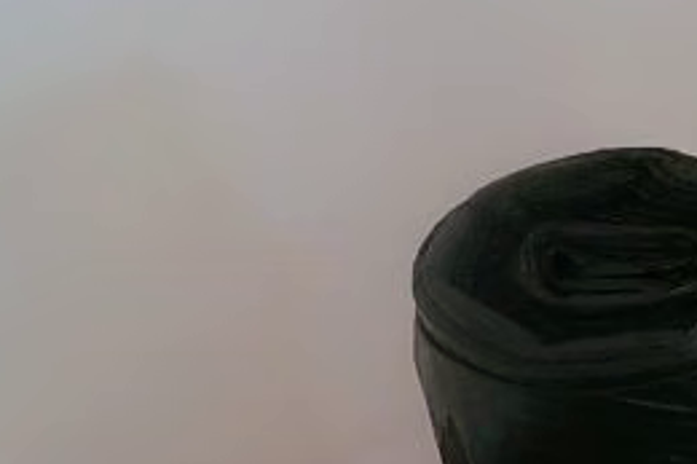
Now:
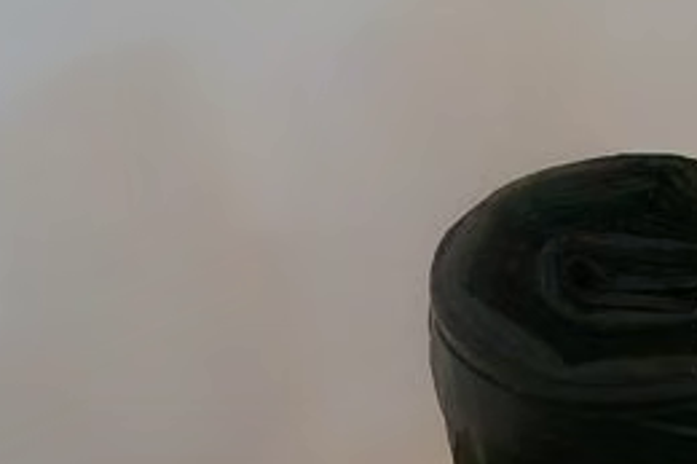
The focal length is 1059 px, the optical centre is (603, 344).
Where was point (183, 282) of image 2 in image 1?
[647, 90]
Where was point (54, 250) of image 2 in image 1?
[576, 44]
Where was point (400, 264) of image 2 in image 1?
out of view
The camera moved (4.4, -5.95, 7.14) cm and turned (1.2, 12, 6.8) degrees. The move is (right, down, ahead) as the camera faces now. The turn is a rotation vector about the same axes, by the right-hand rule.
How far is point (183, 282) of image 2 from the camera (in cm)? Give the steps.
Same point in image 1: (647, 90)
Lens distortion: small
Without the rotation = (647, 90) rotated by (-1.2, -12, -6.8) degrees = (395, 119)
Shift in x = 395 − 183 = 212 px
Pixels from centre = 395 − 603 = -208 px
Depth = (focal length × move right − pixels from centre × move ahead) ÷ shift = (1059 × 4.4 − (-208) × 7.14) ÷ 212 = (4659.6 − (-1485.12)) ÷ 212 = 6144.72 ÷ 212 = 29.0 cm
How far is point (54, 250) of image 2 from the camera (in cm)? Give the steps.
Same point in image 1: (576, 44)
Lens distortion: small
Without the rotation = (576, 44) rotated by (-1.2, -12, -6.8) degrees = (315, 78)
Shift in x = 315 − 54 = 261 px
Pixels from centre = 315 − 603 = -288 px
Depth = (focal length × move right − pixels from centre × move ahead) ÷ shift = (1059 × 4.4 − (-288) × 7.14) ÷ 261 = (4659.6 − (-2056.32)) ÷ 261 = 6715.92 ÷ 261 = 25.7 cm
